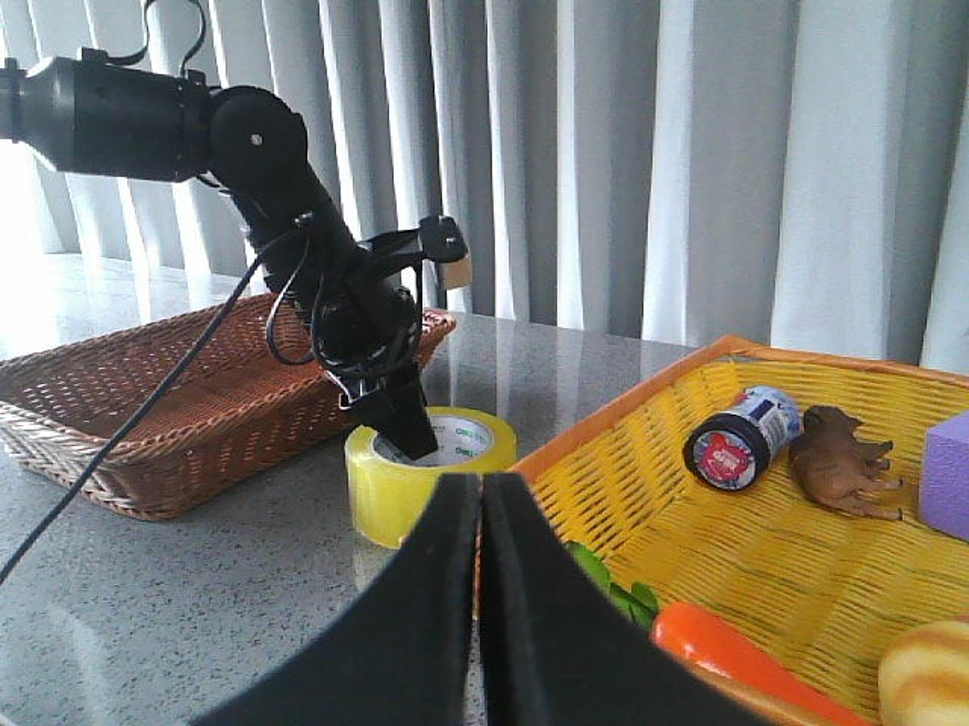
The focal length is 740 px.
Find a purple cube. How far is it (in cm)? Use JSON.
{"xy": [944, 495], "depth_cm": 43.5}
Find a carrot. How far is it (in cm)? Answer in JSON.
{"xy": [691, 634], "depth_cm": 28.9}
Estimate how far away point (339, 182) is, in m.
1.087
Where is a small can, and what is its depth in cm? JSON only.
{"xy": [735, 445], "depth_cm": 47.0}
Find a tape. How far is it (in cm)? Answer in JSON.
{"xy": [391, 487], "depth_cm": 44.5}
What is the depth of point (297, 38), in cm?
101.7
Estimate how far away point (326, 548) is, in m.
0.456
